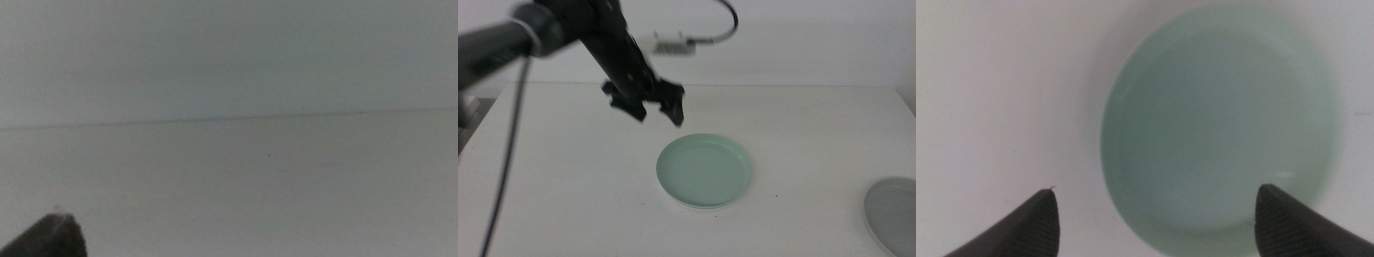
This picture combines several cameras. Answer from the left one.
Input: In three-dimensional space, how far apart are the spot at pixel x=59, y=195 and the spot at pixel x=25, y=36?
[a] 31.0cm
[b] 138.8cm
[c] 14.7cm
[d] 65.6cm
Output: c
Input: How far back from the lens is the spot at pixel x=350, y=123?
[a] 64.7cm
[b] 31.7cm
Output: a
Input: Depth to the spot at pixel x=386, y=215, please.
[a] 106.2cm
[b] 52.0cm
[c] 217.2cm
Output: b
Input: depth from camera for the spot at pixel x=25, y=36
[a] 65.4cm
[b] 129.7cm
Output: a
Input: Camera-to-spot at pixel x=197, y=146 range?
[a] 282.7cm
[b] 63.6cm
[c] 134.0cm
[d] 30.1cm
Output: b
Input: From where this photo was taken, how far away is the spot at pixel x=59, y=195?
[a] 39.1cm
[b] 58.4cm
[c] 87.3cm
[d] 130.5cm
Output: b
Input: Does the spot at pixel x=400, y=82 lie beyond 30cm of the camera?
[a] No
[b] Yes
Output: b
